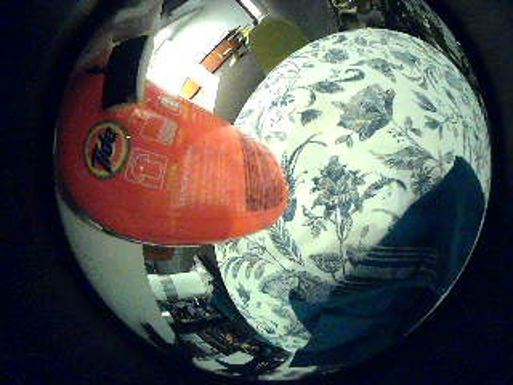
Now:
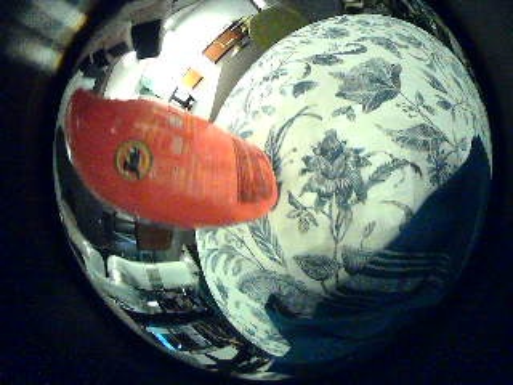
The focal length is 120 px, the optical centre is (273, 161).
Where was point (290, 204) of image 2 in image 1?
[305, 215]
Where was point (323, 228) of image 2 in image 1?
[331, 232]
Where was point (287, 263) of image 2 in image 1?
[304, 262]
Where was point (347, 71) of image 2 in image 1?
[347, 100]
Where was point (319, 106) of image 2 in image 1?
[324, 134]
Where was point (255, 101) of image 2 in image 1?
[267, 126]
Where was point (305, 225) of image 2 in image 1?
[317, 231]
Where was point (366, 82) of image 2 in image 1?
[363, 111]
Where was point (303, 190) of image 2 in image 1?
[314, 204]
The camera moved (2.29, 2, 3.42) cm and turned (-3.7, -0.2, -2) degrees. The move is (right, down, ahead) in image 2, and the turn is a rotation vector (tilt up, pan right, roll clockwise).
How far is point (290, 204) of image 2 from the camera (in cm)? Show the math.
In image 1: (305, 215)
Lens distortion: small
Without the rotation = (305, 215) rotated by (3.7, 0.2, 2) degrees = (303, 207)
Disparity in x = 303 - 290 = 13 px
Pixels from centre = 303 - 273 = 30 px
Depth = (focal length * move right - pixels from centre * move ahead) / disparity = (120 * 2.29 - 30 * 3.42) / 13 = (274.8 - 102.6) / 13 = 172.2 / 13 = 13.2 cm
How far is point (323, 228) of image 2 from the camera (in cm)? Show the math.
In image 1: (331, 232)
Lens distortion: too large to triangulate
Estimated depth: about 10.2 cm
